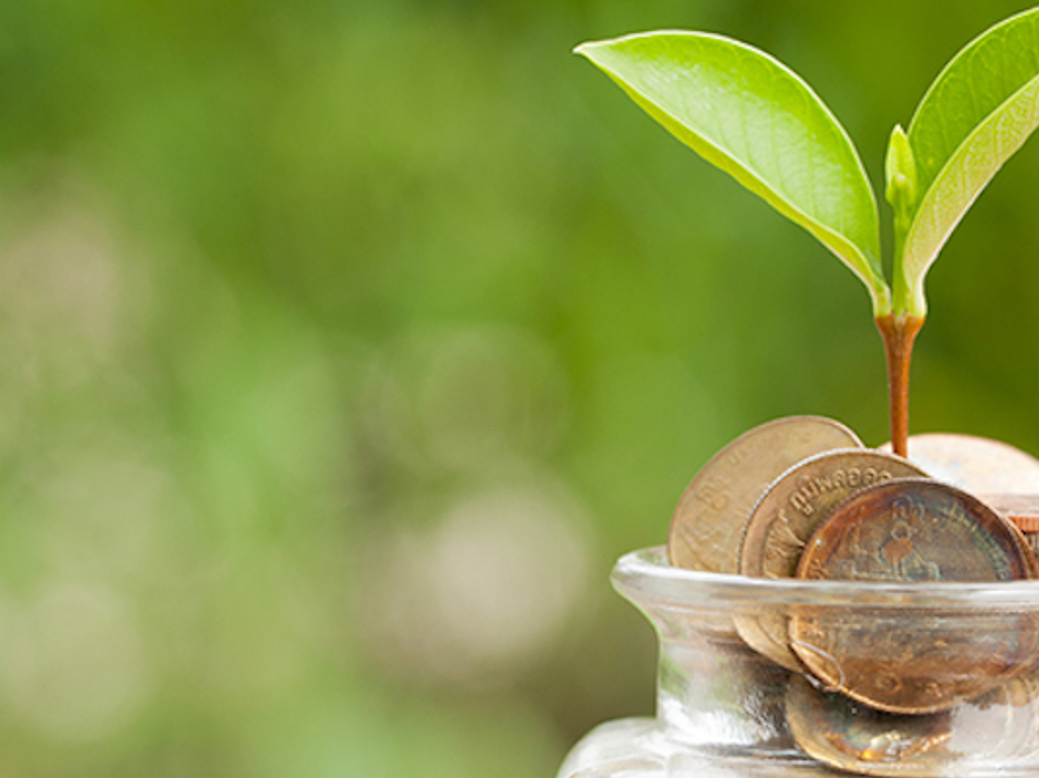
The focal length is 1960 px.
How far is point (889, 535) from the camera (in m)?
0.188
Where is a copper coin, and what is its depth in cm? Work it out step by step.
Position in the image: (913, 634)
Edges: (868, 704), (958, 490)
Size in the image = √((958 − 868)² + (704 − 490)²) = 232 px
Real size ≈ 2.2 cm
Distance = focal length × real size ÷ size in the image = 1960 × 2.2 ÷ 232 = 18.6 cm
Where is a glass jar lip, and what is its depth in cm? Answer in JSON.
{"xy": [747, 593], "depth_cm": 18.7}
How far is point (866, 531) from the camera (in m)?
0.189
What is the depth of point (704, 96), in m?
0.203
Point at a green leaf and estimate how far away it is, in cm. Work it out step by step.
Position in the image: (755, 133)
Edges: (632, 34), (885, 287)
Size in the image = √((885 − 632)² + (287 − 34)²) = 358 px
Real size ≈ 3.7 cm
Distance = focal length × real size ÷ size in the image = 1960 × 3.7 ÷ 358 = 20.3 cm
